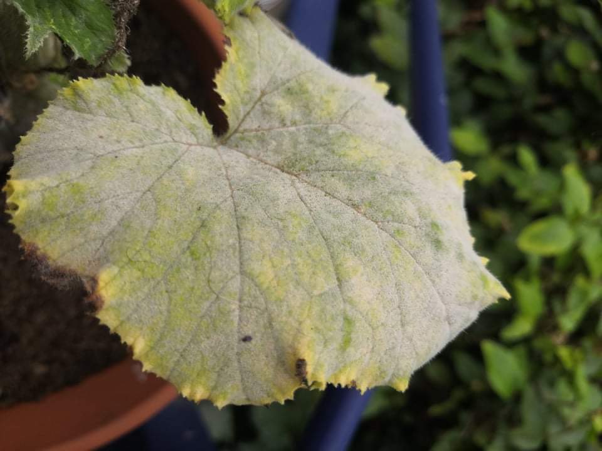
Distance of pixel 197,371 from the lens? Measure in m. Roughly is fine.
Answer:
Approx. 0.26m.
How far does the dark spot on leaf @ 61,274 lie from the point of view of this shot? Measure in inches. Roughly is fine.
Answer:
Approx. 10in.
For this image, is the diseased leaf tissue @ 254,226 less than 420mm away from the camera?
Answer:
Yes.
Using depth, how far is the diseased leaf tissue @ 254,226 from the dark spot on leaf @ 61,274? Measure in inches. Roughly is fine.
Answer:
Approx. 2in.
